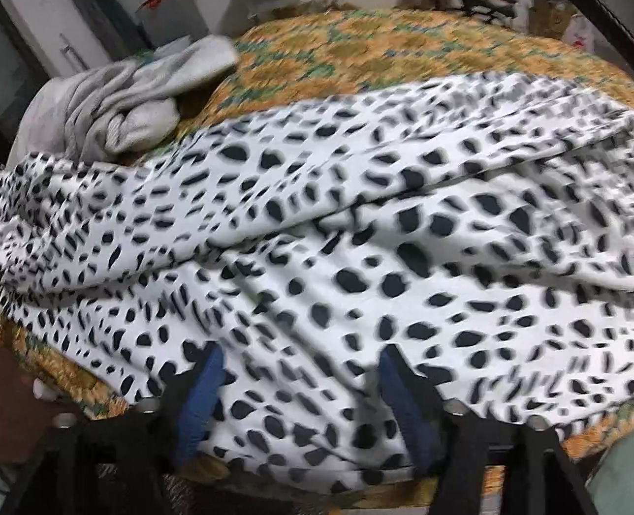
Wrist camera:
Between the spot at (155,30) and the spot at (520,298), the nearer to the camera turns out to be the spot at (520,298).
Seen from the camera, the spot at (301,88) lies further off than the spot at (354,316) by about 5.0 in.
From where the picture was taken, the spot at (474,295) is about 5.9 in away.
